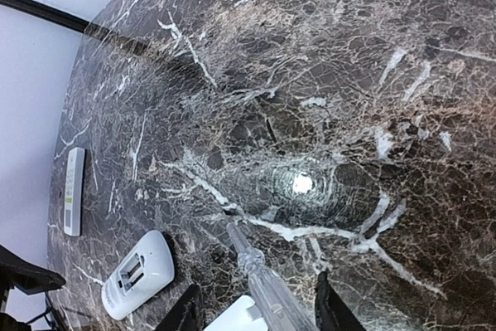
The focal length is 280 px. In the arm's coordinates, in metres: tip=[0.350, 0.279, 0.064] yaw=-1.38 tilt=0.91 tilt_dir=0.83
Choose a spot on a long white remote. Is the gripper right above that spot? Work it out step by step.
Long white remote: pixel (76, 155)
Where the gripper would land: (321, 272)
Offset right in the picture: about -0.385 m
Offset up in the picture: about 0.113 m
Picture right, in the arm's axes = (cos(yaw), sin(yaw)) = (cos(-1.38), sin(-1.38)) = (0.190, -0.982)
Picture up, in the arm's axes = (-sin(yaw), cos(yaw)) = (0.982, 0.190)
Move = offset right * picture right + offset up * picture up = -0.385 * (0.190, -0.982) + 0.113 * (0.982, 0.190) = (0.038, 0.400) m
New position = tip + move = (0.350, 0.279) + (0.038, 0.400) = (0.388, 0.679) m
Length of the move = sqrt(0.038^2 + 0.400^2) = 0.402 m
Lined up (within 0.02 m)? 0.402 >= 0.02, so no
